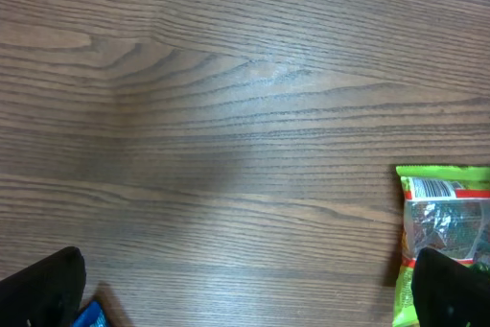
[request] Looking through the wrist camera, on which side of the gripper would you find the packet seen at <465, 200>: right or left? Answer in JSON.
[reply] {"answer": "right"}
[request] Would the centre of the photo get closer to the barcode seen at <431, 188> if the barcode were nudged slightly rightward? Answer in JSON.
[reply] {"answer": "no"}
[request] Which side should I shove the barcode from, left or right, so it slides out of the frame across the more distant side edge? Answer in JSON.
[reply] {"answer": "right"}
